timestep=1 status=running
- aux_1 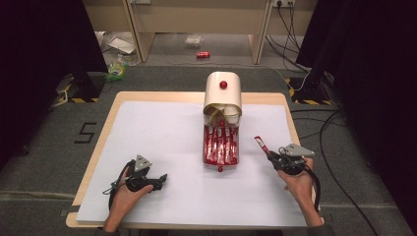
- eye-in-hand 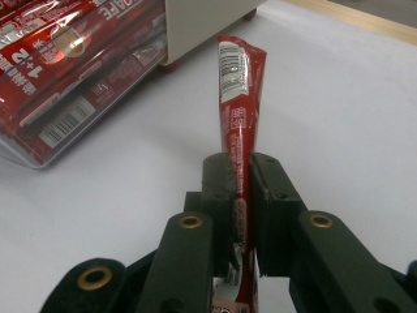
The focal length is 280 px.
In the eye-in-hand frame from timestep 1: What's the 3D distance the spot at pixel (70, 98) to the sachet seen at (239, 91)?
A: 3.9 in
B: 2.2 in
A
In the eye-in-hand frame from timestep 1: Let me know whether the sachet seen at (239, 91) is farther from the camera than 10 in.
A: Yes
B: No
B
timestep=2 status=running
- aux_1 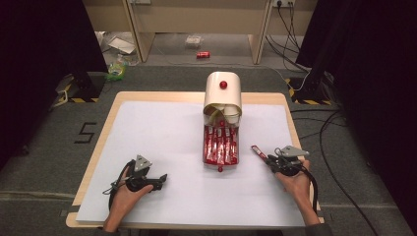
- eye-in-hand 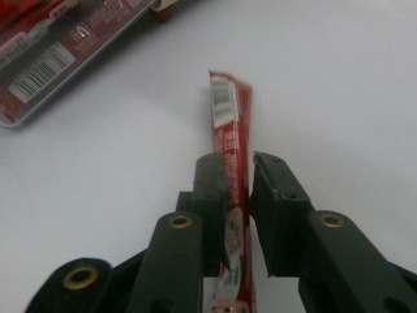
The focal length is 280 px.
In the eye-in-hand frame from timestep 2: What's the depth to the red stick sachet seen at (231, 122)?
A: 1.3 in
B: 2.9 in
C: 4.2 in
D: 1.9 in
C
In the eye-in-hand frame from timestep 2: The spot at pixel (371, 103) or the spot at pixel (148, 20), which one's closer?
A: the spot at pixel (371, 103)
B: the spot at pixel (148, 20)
A
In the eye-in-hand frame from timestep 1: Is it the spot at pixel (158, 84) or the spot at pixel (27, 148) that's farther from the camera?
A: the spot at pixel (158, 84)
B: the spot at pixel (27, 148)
A
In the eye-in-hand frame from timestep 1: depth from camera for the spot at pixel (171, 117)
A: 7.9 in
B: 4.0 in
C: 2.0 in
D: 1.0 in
A
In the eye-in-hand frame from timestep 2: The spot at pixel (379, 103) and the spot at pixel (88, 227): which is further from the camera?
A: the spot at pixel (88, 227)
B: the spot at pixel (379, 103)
B
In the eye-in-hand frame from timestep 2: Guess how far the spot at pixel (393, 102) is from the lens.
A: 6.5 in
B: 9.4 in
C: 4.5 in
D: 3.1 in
A
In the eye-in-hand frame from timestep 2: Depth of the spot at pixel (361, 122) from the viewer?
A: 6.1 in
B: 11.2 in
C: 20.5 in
A
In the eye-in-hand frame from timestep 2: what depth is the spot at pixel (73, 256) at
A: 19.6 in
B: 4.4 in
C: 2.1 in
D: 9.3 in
B
